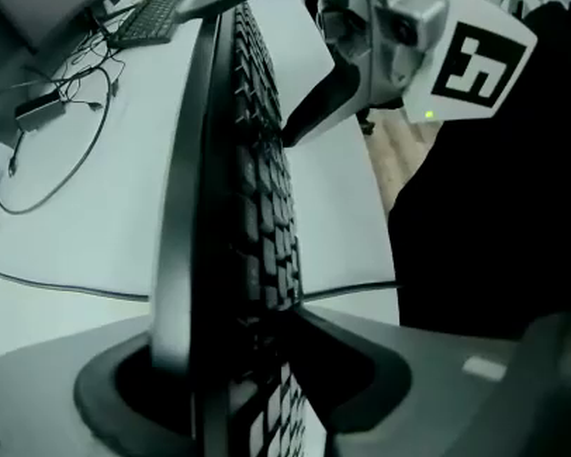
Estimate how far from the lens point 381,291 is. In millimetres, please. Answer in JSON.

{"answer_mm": 185}

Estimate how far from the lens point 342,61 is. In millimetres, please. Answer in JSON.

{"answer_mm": 126}

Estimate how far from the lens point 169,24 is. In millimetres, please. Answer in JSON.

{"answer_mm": 264}

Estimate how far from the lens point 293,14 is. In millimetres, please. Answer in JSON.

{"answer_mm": 317}

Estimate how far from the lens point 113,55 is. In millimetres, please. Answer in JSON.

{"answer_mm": 253}

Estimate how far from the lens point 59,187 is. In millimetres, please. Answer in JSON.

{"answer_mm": 176}

